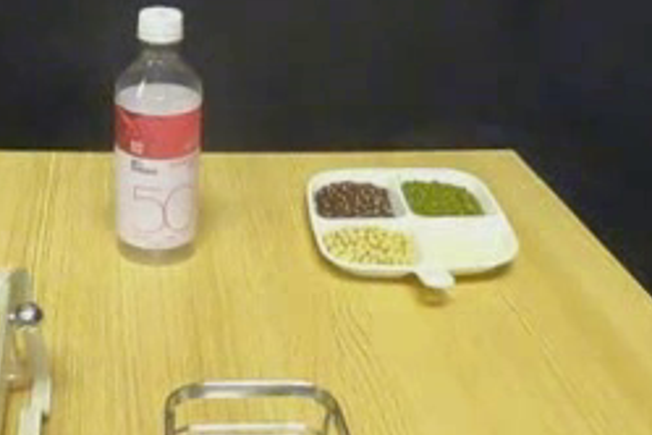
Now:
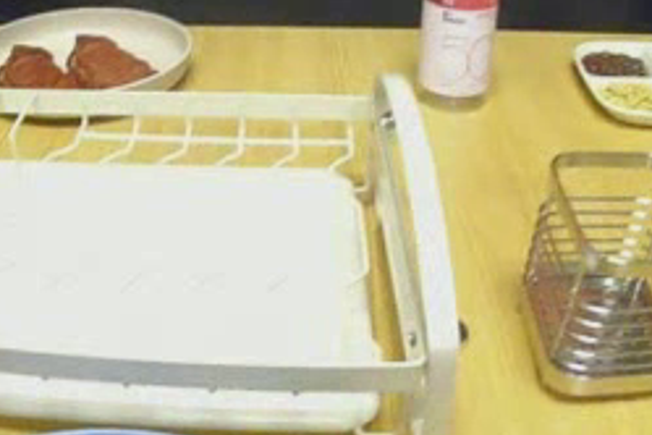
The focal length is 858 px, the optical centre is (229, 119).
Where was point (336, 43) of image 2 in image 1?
[50, 171]
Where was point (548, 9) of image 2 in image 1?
[288, 128]
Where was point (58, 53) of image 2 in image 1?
out of view
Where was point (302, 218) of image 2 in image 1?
out of view
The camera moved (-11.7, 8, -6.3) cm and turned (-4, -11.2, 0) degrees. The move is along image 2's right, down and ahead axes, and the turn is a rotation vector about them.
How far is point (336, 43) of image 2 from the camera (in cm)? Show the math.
In image 1: (50, 171)
Lens distortion: too large to triangulate
Depth: about 82.4 cm
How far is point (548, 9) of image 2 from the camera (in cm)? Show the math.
In image 1: (288, 128)
Lens distortion: too large to triangulate
Depth: about 87.7 cm
